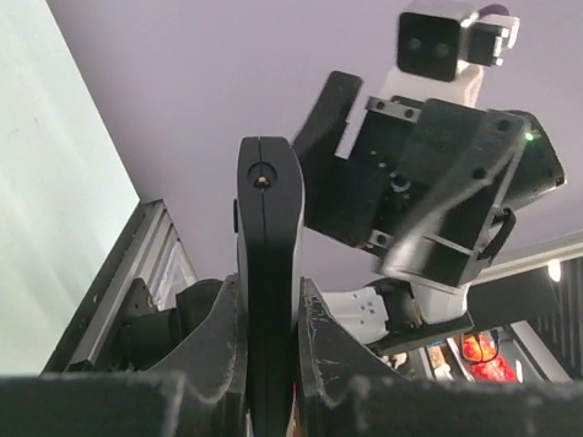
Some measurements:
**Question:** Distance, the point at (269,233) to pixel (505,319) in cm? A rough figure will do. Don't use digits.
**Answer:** one hundred five centimetres

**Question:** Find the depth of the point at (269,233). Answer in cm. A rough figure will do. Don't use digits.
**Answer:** nine centimetres

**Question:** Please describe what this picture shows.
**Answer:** The picture, taken from a camera on a gripper, shows the gripper's dark fingers in the foreground, a black and white robotic arm on the right, and a pale wall or ceiling behind it.

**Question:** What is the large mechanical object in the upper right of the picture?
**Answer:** Part of a robotic arm

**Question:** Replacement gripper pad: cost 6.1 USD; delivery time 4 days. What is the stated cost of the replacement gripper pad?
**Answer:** 6.1 USD

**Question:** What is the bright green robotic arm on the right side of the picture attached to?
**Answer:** The robotic arm on the right is black and white, not bright green.

